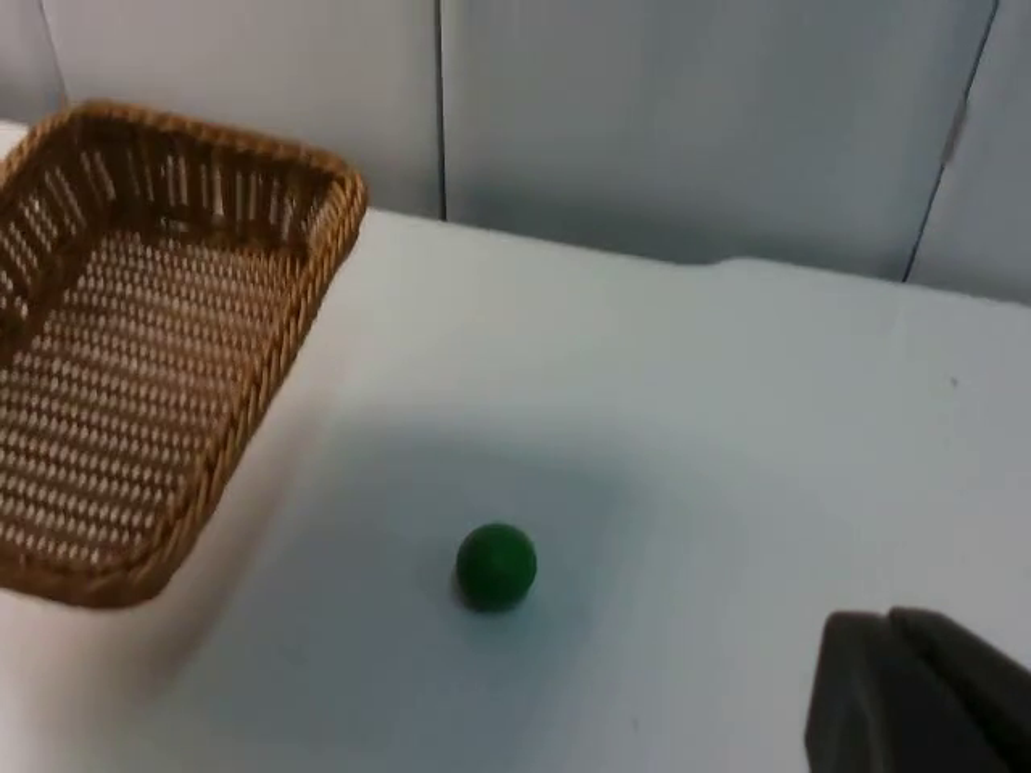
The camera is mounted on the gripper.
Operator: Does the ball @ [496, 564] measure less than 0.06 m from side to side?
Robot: yes
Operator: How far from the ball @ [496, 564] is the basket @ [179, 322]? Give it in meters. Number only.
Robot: 0.246
